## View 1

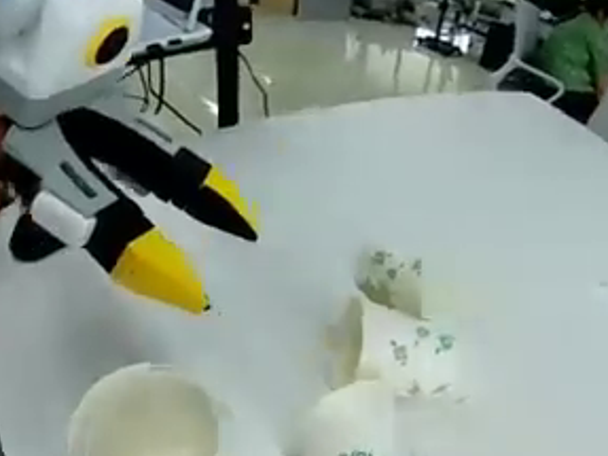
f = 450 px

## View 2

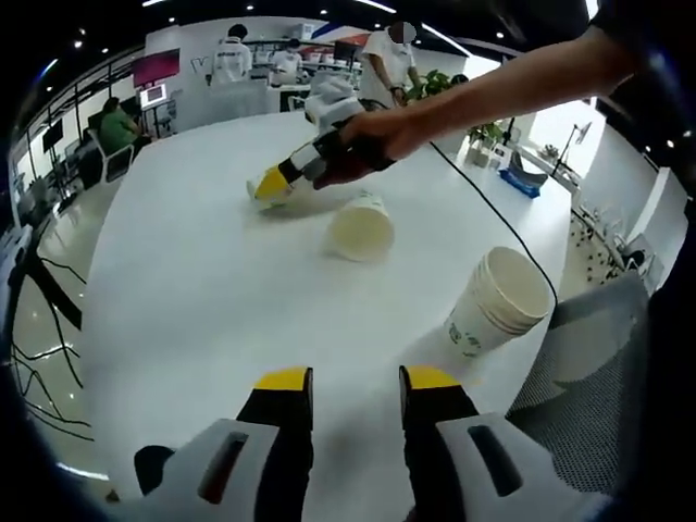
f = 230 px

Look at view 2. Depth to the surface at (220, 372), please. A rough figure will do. 16cm
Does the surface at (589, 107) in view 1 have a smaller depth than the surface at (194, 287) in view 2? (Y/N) N
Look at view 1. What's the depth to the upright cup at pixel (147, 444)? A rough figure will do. 19cm
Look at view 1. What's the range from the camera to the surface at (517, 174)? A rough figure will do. 63cm
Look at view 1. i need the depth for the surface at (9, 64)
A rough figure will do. 16cm
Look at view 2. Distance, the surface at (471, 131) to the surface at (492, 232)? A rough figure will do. 57cm
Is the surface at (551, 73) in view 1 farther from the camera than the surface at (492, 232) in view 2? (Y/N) Y
